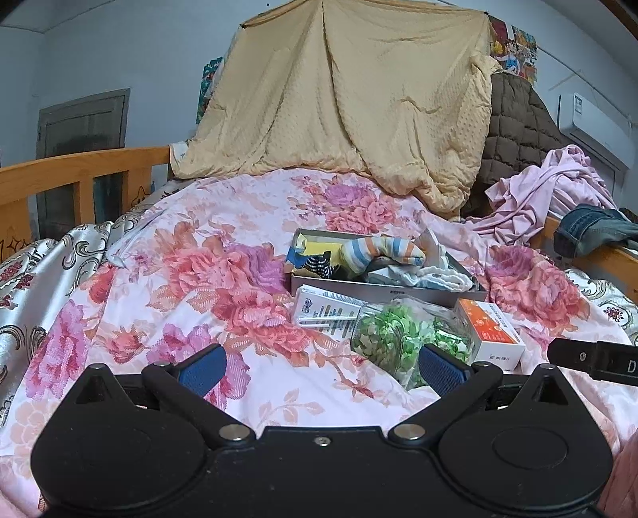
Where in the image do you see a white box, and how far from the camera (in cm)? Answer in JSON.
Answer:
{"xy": [325, 311], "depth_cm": 36.8}

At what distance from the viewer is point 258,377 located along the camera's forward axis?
24.2 cm

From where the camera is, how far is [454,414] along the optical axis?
0.065m

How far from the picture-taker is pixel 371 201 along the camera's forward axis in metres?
0.889

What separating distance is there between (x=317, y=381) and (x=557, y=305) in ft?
1.505

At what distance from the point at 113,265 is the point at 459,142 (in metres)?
1.056

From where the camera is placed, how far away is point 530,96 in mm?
852

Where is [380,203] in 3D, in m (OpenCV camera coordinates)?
(0.176, -0.216, 0.874)

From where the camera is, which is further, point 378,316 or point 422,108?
point 422,108

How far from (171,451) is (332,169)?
3.289 feet

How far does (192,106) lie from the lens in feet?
4.089

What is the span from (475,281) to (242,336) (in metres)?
0.442

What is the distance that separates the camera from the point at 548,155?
755 mm

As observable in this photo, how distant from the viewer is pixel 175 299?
0.306 meters

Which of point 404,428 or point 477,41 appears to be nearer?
point 404,428

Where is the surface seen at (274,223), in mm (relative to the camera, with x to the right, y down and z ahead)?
(-116, -125, 716)

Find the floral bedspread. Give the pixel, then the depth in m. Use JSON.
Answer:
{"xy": [223, 222], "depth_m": 0.554}

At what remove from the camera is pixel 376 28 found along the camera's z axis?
1.048 meters

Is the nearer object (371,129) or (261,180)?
(261,180)
